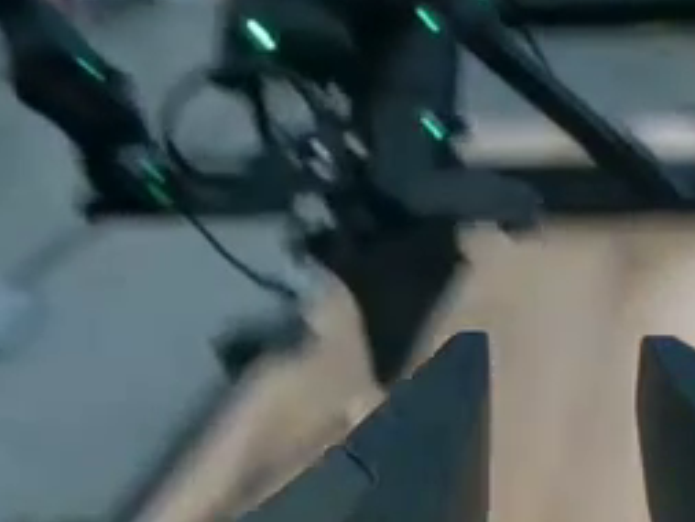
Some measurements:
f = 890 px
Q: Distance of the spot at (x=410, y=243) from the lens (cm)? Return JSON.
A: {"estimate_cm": 44.9}
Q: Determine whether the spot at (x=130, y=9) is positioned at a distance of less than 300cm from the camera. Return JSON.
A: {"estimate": false}
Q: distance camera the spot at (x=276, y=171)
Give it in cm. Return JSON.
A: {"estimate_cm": 44.9}
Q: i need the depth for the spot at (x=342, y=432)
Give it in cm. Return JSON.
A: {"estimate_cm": 48.5}
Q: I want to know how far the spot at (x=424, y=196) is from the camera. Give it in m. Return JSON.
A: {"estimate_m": 0.419}
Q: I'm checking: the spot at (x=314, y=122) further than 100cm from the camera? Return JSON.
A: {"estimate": false}
